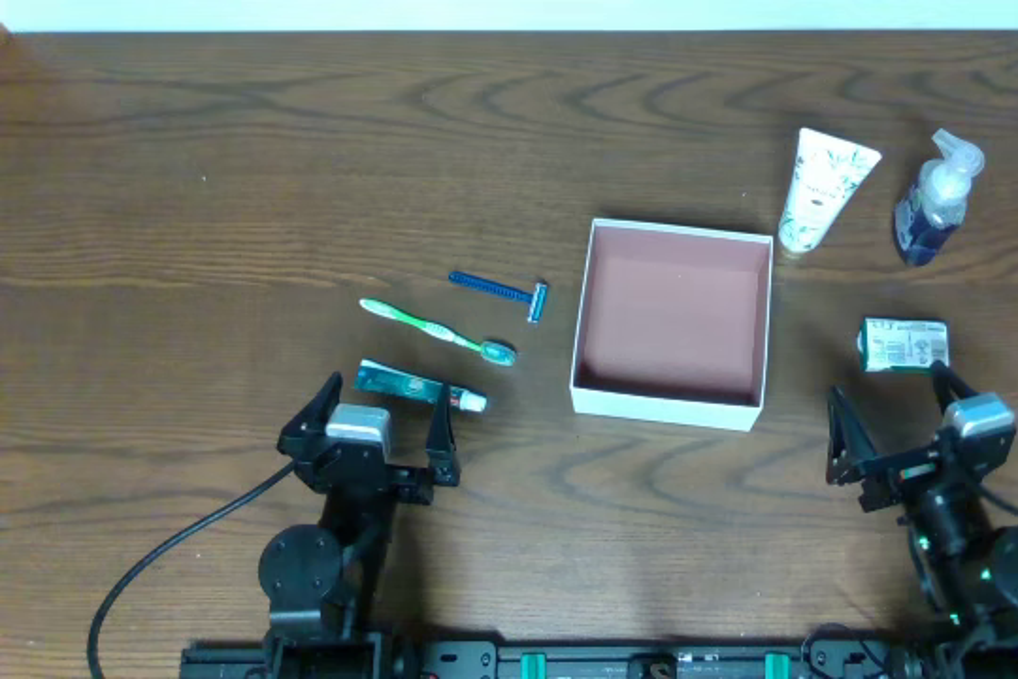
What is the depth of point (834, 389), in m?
0.707
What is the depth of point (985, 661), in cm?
61.5
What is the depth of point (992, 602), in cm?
58.5
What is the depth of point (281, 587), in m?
0.585
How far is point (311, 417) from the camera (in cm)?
70.8
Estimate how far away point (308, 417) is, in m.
0.708
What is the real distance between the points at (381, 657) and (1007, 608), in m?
0.446
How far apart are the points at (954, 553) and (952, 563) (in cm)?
1.2
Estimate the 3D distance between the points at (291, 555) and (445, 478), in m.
0.164
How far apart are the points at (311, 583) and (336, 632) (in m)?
0.048
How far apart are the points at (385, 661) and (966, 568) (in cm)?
43.3
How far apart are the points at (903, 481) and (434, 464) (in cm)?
37.3
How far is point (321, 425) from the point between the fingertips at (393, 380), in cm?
7.3
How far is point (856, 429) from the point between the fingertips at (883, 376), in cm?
7.5
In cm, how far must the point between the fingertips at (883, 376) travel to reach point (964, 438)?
8.4
